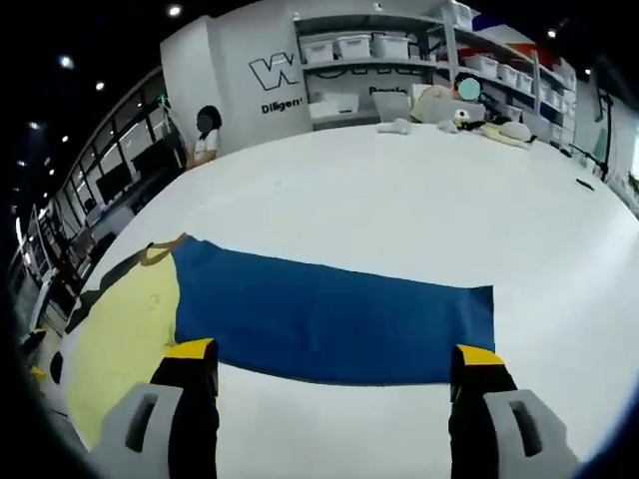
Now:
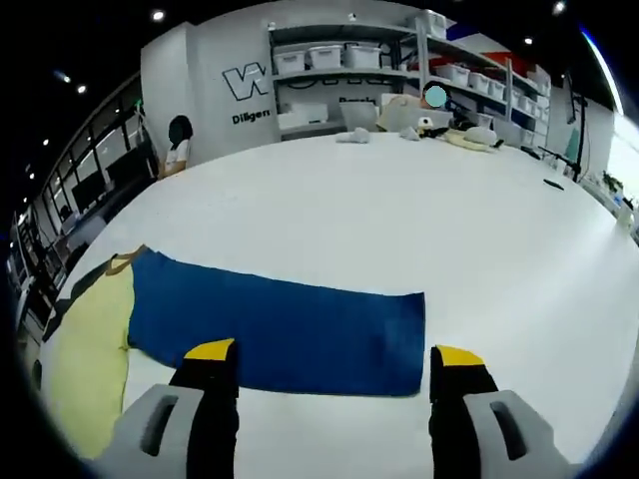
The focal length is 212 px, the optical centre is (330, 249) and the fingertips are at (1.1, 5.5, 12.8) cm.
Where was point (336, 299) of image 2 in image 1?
[404, 290]
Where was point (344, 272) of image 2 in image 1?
[397, 262]
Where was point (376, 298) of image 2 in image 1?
[445, 290]
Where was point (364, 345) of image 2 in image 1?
[434, 337]
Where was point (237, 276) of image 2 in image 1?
[297, 266]
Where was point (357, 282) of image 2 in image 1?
[416, 273]
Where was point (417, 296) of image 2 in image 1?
[486, 289]
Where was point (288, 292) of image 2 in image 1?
[351, 283]
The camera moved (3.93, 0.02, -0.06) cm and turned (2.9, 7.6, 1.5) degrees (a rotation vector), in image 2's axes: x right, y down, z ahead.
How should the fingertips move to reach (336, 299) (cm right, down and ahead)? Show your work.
Match in image 1: (404, 290)
Lens distortion: too large to triangulate
Depth ~ 18.5 cm
Right of the camera ~ 0.6 cm
Down from the camera ~ 4.5 cm
From the fingertips = (right, down, depth) - fingertips = (0.6, 4.5, 18.5) - (1.1, 5.5, 12.8) = (-0.5, -1.0, 5.7) cm
Would the fingertips close on that exact spot? no
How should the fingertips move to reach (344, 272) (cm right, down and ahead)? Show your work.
Match in image 1: (397, 262)
Lens distortion: too large to triangulate
Depth ~ 21.0 cm
Right of the camera = (x - centre x) * depth / focal length = (344 - 330) * 21.0 / 212 = 1.4 cm
Down from the camera = (y - centre y) * depth / focal length = (272 - 249) * 21.0 / 212 = 2.3 cm
From the fingertips = (right, down, depth) - fingertips = (1.4, 2.3, 21.0) - (1.1, 5.5, 12.8) = (0.3, -3.2, 8.2) cm
Would the fingertips close on that exact spot? no
